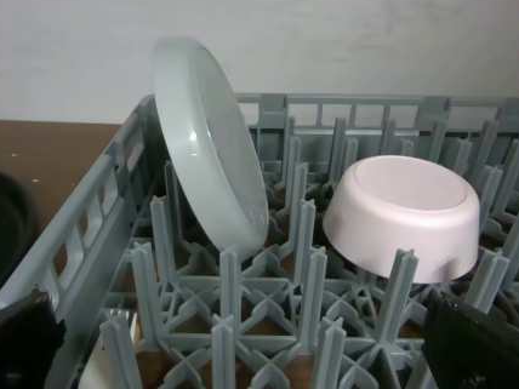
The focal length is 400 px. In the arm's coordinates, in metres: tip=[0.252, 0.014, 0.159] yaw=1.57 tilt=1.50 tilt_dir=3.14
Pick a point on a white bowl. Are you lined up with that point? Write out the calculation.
White bowl: pixel (405, 202)
Where the gripper would land if lowered straight down: below the image
Error right in the image ≈ 0.120 m
Error up in the image ≈ 0.175 m
Image right, in the arm's axes = (cos(yaw), sin(yaw)) = (cos(1.57), sin(1.57)) = (0.001, 1.000)
Image up, in the arm's axes = (-sin(yaw), cos(yaw)) = (-1.000, 0.001)
Move = error right × image right + error up × image up = 0.120 × (0.001, 1.000) + 0.175 × (-1.000, 0.001) = (-0.175, 0.120) m
Goal = tip + move = (0.252, 0.014) + (-0.175, 0.120) = (0.077, 0.134) m
Distance to move = √((-0.175)² + 0.120²) = 0.212 m
Lined up (within 0.02 m)? 0.212 ≥ 0.02, so no
